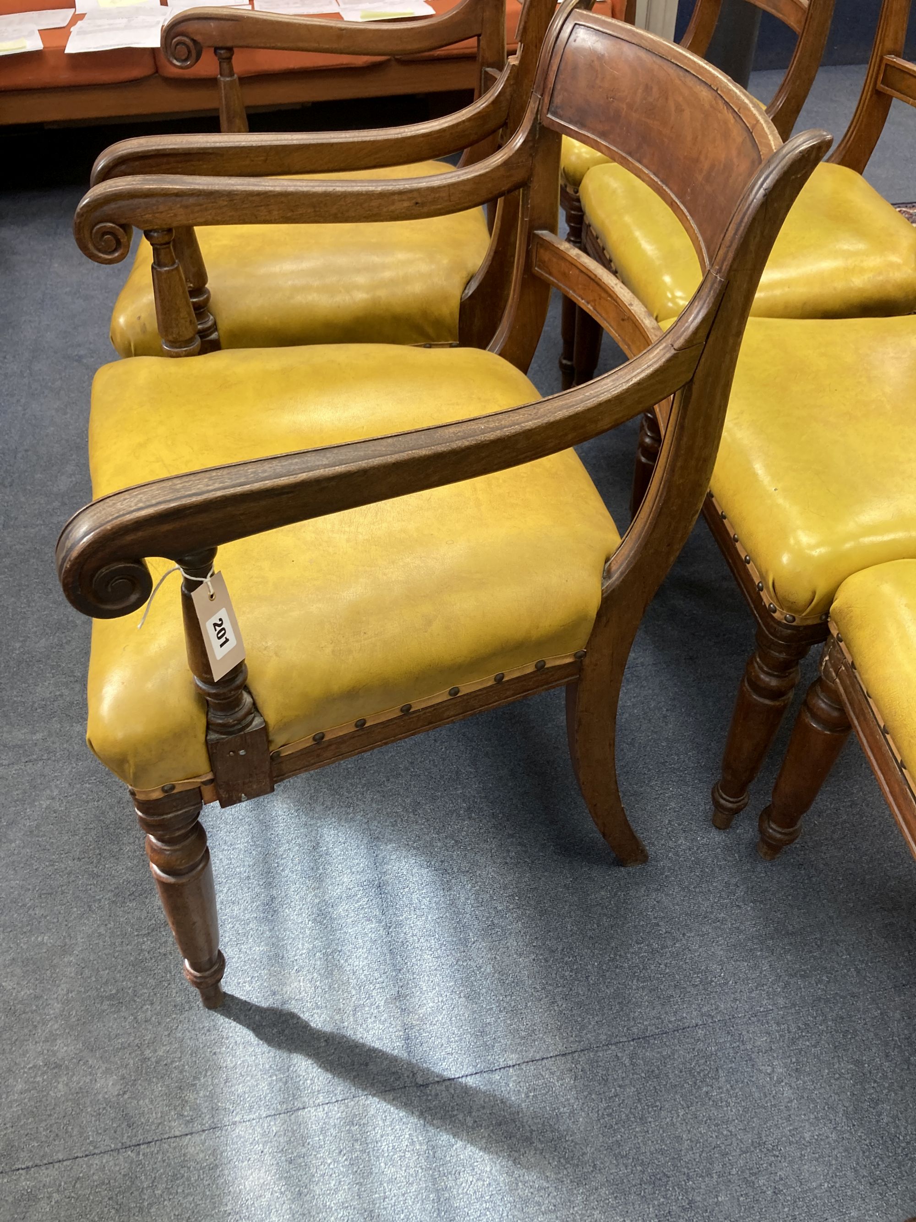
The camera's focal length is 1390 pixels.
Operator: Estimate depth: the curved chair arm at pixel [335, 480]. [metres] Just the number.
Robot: 1.013
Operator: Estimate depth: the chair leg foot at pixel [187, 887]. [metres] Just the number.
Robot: 1.235
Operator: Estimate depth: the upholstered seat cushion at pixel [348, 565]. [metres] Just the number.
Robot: 1.190
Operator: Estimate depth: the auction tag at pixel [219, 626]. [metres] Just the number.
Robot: 1.057
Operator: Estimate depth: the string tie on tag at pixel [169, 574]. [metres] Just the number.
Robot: 1.180
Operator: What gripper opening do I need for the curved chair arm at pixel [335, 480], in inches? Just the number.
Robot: 1.8
